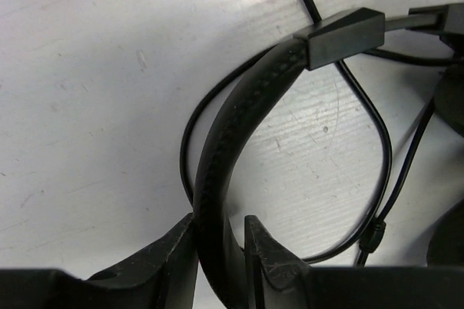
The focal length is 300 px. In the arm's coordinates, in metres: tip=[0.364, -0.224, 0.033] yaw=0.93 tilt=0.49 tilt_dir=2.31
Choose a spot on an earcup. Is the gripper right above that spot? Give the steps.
Earcup: at (459, 91)
Going straight down, the gripper lands at: (222, 221)
Error right in the picture ≈ 0.101 m
Error up in the picture ≈ 0.062 m
Picture right, in the arm's axes = (cos(yaw), sin(yaw)) = (cos(0.93), sin(0.93)) = (0.598, 0.802)
Picture up, in the arm's axes = (-sin(yaw), cos(yaw)) = (-0.802, 0.598)
Move = error right × picture right + error up × picture up = 0.101 × (0.598, 0.802) + 0.062 × (-0.802, 0.598) = (0.011, 0.118) m
Target = tip + move = (0.364, -0.224) + (0.011, 0.118) = (0.375, -0.106) m
Length of the move = √(0.011² + 0.118²) = 0.119 m
Lined up (within 0.02 m)? 0.119 ≥ 0.02, so no
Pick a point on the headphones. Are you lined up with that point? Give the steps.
Headphones: at (352, 32)
Going straight down, the gripper lands at: (222, 221)
Error right in the picture ≈ 0.049 m
Error up in the picture ≈ 0.084 m
Picture right, in the arm's axes = (cos(yaw), sin(yaw)) = (cos(0.93), sin(0.93)) = (0.598, 0.802)
Picture up, in the arm's axes = (-sin(yaw), cos(yaw)) = (-0.802, 0.598)
Move = error right × picture right + error up × picture up = 0.049 × (0.598, 0.802) + 0.084 × (-0.802, 0.598) = (-0.038, 0.090) m
Target = tip + move = (0.364, -0.224) + (-0.038, 0.090) = (0.326, -0.134) m
Length of the move = √((-0.038)² + 0.090²) = 0.098 m
Lined up (within 0.02 m)? 0.098 ≥ 0.02, so no
